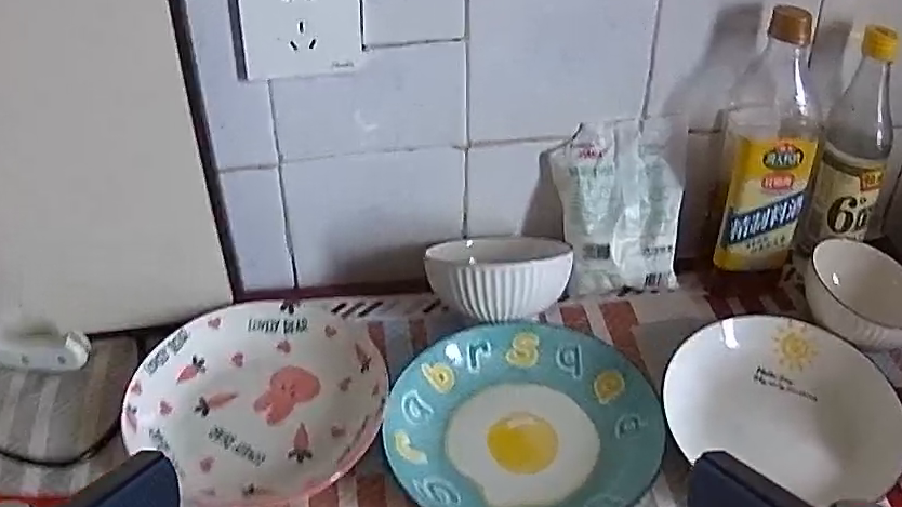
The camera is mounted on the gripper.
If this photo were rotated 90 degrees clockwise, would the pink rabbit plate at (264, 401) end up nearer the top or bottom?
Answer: top
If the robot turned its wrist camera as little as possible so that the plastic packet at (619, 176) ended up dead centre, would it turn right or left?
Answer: right
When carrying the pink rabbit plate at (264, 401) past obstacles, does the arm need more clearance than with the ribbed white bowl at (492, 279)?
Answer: yes
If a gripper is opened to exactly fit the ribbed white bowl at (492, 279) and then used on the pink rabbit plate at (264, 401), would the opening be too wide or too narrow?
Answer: too narrow
